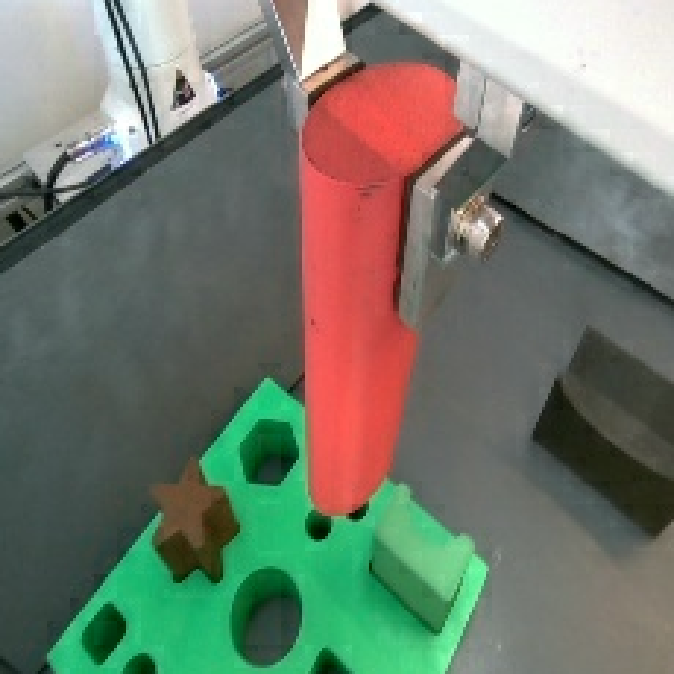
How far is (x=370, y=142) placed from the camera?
13.2 centimetres

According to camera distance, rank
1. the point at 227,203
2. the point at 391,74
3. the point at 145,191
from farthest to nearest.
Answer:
the point at 227,203, the point at 145,191, the point at 391,74

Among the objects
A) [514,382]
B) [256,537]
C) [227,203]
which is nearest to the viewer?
[256,537]

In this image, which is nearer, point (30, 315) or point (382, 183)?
point (382, 183)

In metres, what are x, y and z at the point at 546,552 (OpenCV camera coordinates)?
(0.182, 0.141, 0.393)

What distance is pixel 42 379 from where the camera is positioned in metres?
0.37

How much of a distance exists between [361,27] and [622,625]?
0.53m

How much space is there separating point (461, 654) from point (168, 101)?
1.833 feet

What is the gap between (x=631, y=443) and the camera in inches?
16.99

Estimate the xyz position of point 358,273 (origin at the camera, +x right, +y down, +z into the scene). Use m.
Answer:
(0.007, -0.015, 0.142)

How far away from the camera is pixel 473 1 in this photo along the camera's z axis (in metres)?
0.08

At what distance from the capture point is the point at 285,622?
37.0 centimetres

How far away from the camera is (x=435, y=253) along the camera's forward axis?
0.13 m

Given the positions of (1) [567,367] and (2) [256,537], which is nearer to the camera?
(2) [256,537]

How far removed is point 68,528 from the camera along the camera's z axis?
0.37m

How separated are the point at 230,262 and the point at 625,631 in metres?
0.42

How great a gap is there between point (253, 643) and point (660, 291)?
52.2 centimetres

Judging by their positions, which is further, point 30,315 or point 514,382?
point 514,382

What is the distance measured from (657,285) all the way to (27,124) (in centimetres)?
98.1

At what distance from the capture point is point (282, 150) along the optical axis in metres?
0.48

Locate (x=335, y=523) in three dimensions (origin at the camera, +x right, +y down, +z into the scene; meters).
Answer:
(-0.001, 0.111, 0.363)

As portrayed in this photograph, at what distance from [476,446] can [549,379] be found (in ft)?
0.35

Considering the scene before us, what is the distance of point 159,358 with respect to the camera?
0.41 metres
